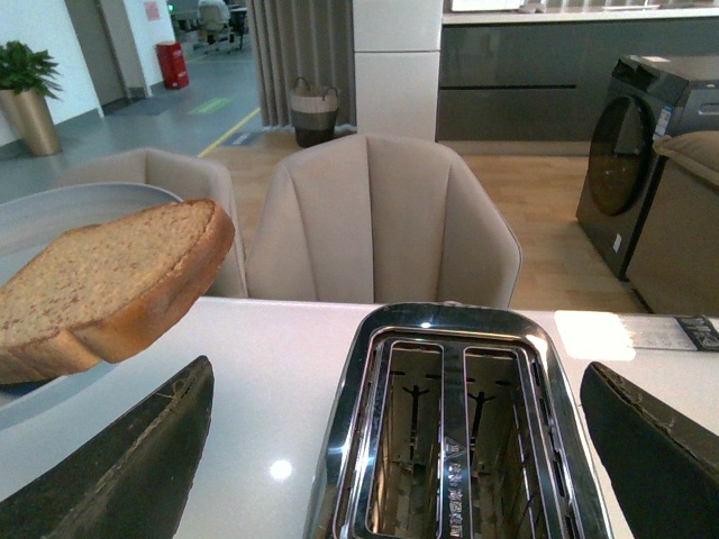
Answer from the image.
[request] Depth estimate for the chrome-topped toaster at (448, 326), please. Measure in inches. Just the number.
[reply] 13.6
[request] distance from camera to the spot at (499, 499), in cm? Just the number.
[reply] 35.3
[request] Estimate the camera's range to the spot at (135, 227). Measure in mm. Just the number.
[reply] 242
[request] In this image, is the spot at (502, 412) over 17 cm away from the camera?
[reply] Yep
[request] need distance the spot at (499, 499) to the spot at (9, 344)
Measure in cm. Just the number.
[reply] 34.2
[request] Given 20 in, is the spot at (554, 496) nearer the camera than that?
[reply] Yep
